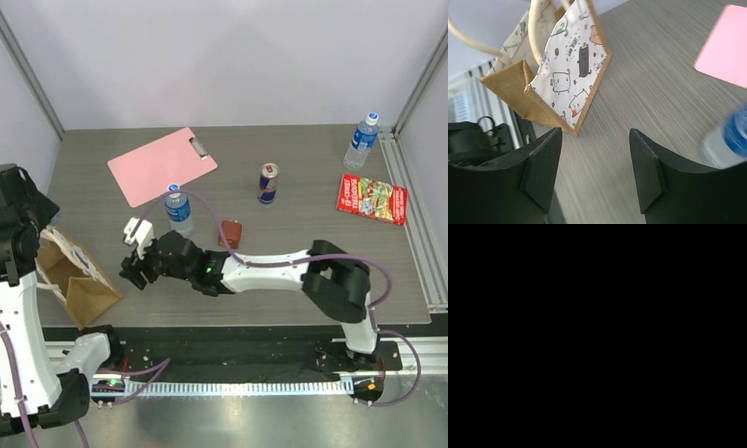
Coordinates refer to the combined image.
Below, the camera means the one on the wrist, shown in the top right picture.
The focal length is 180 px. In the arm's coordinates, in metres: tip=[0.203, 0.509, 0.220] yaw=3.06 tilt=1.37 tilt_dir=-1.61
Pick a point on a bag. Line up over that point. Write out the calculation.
Bag: pixel (574, 70)
Where the gripper would land: (615, 175)
Error right in the picture ~ -0.065 m
Error up in the picture ~ 0.179 m
Picture right, in the arm's axes = (cos(yaw), sin(yaw)) = (cos(3.06), sin(3.06)) = (-0.997, 0.082)
Picture up, in the arm's axes = (-sin(yaw), cos(yaw)) = (-0.082, -0.997)
Move = error right * picture right + error up * picture up = -0.065 * (-0.997, 0.082) + 0.179 * (-0.082, -0.997) = (0.050, -0.184) m
New position = tip + move = (0.203, 0.509) + (0.050, -0.184) = (0.253, 0.325) m
Distance to move = sqrt(0.050**2 + (-0.184)**2) = 0.191 m
Lined up before moving (within 0.02 m)? 0.191 >= 0.02, so no
